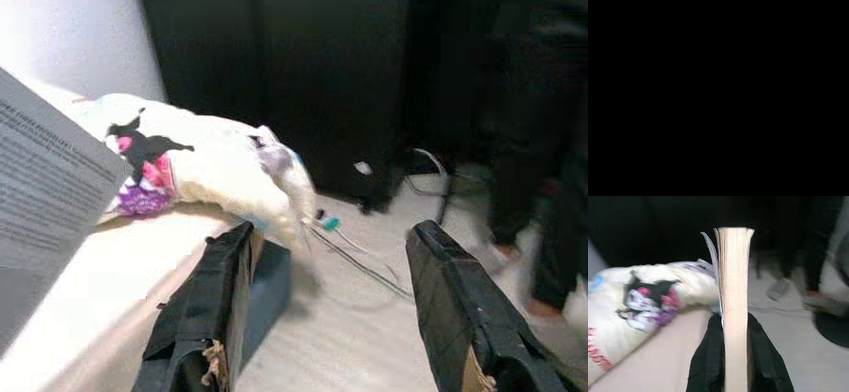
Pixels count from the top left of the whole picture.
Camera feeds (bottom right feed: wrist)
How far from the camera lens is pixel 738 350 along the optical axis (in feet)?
0.27

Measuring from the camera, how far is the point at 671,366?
419 millimetres

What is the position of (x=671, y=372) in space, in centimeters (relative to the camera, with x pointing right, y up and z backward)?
(-11.9, -19.4, -40.8)

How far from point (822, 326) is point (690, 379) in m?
1.07

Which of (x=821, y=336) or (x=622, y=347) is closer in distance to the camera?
(x=622, y=347)

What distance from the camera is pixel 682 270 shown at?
21.06 inches

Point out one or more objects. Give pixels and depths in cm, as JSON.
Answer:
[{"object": "book", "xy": [733, 306], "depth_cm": 8.9}]

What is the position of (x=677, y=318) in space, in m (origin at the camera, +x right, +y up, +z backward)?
(-0.137, -0.081, -0.535)

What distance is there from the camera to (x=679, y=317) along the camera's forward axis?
541mm

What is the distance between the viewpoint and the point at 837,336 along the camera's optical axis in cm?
88.4

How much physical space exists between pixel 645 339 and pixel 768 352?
457mm

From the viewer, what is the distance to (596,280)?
0.57 m

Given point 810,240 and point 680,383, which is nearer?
point 680,383

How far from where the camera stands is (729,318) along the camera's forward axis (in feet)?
0.28

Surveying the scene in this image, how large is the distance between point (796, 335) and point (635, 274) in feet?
2.81

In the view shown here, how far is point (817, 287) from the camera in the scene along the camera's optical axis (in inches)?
38.89

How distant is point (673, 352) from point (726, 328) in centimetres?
41.1

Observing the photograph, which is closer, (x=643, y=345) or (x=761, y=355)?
(x=761, y=355)
